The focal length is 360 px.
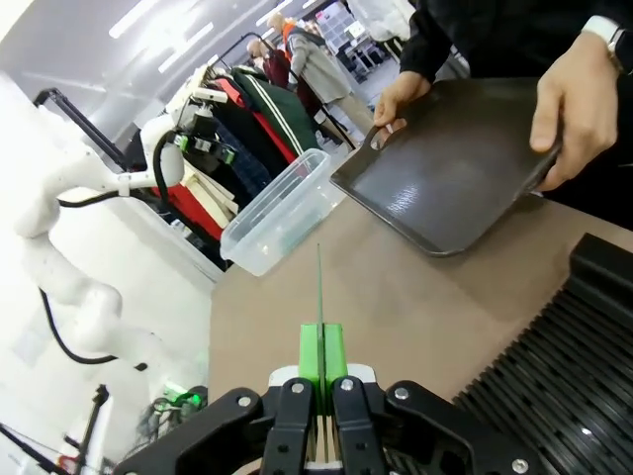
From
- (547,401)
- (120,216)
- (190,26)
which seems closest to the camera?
(547,401)

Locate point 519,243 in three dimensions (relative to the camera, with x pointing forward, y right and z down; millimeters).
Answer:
(369, 234, -2)

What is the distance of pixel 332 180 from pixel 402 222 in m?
0.220

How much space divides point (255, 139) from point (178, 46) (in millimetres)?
3736

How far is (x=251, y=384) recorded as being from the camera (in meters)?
0.543

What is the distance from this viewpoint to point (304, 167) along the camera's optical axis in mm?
909

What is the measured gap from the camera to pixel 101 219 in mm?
1679

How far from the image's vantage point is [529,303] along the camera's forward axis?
0.311m

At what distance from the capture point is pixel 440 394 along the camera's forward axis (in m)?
0.313

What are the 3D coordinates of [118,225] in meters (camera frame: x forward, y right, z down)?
(1.730, -1.078, -0.109)

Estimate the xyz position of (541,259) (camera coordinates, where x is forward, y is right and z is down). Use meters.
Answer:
(0.333, 0.241, 0.016)

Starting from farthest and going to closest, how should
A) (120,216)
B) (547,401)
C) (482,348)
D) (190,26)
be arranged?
1. (190,26)
2. (120,216)
3. (482,348)
4. (547,401)

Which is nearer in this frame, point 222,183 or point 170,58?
point 222,183

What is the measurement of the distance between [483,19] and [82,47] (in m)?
3.214

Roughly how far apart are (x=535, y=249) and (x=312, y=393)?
0.344m

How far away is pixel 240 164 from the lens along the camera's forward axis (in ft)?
6.081

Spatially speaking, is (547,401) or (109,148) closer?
(547,401)

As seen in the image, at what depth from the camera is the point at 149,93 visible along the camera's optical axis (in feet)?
16.424

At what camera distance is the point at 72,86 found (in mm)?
2635

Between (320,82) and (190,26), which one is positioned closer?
(320,82)

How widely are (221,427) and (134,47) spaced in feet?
14.120

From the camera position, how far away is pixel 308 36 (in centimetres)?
276.2

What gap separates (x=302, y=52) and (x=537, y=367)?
3100 millimetres
